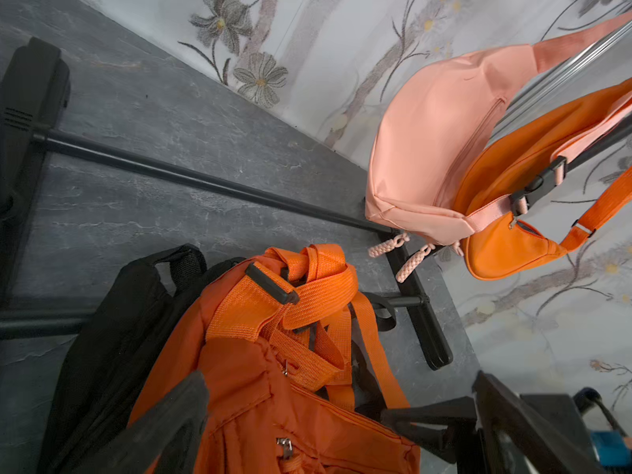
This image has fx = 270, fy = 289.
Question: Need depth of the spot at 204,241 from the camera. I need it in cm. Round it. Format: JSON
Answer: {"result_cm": 32}

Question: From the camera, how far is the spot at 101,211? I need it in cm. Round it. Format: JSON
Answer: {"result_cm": 27}

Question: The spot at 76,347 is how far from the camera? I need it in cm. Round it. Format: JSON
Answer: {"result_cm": 18}

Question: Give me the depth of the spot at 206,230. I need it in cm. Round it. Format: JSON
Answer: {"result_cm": 33}

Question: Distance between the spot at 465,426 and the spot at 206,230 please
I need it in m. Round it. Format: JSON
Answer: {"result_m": 0.31}

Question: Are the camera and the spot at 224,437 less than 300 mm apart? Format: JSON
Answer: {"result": true}

